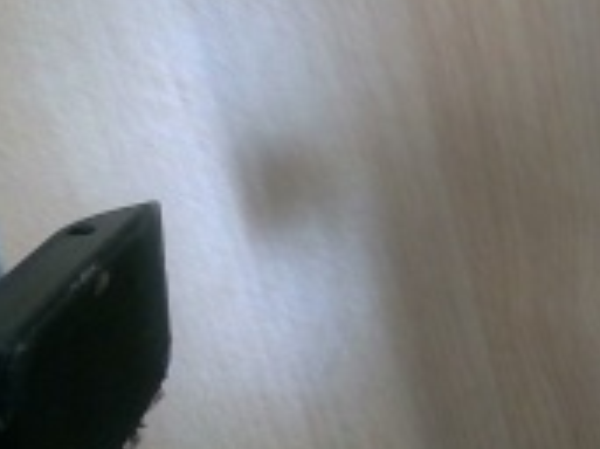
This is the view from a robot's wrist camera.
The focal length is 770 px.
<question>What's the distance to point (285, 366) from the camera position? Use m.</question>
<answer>0.139 meters.</answer>
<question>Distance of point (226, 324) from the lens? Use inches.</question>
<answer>Estimated at 5.5 inches.</answer>
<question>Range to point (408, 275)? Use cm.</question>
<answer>It's about 13.1 centimeters away.</answer>
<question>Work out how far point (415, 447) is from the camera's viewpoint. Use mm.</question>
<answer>I'd say 139 millimeters.</answer>
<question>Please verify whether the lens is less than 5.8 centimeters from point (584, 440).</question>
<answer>no</answer>
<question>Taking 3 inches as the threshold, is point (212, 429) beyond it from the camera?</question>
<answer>yes</answer>
